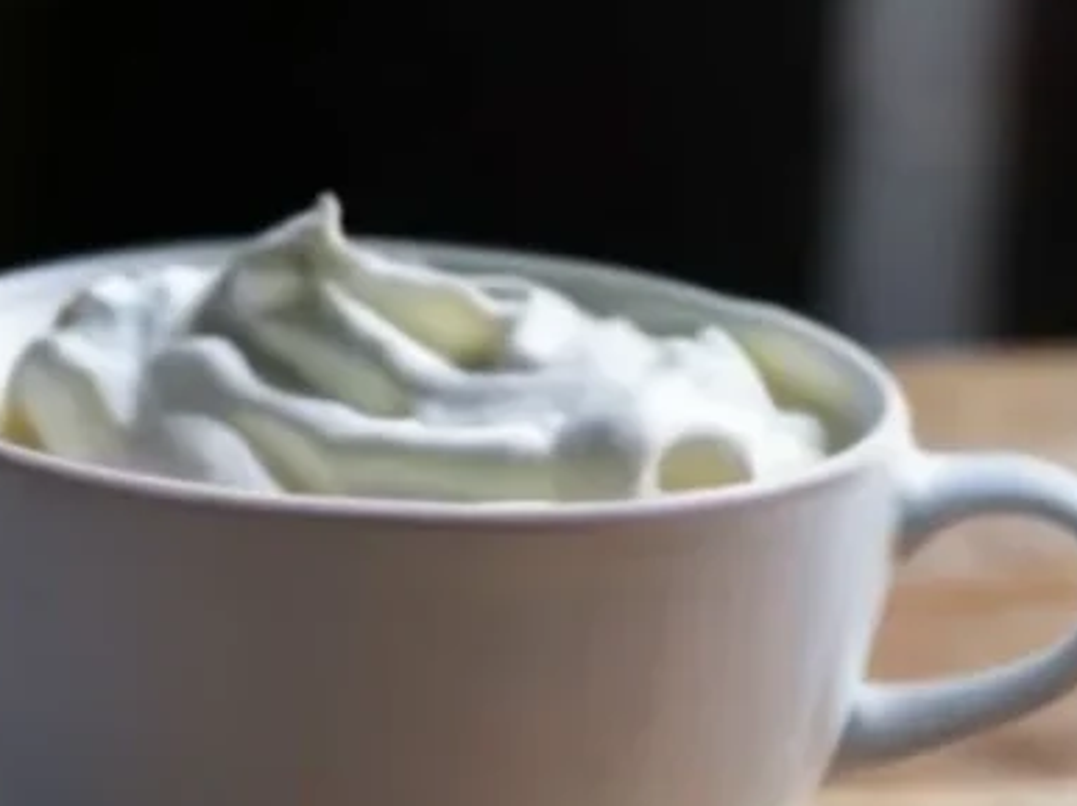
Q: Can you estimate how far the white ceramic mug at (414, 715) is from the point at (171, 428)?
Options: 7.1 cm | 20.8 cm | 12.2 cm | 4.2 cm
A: 4.2 cm
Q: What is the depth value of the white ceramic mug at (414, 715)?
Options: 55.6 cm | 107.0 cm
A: 55.6 cm
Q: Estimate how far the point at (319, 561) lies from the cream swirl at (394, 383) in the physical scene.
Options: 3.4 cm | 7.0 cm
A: 3.4 cm
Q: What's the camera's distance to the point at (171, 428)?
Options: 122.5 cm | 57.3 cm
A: 57.3 cm
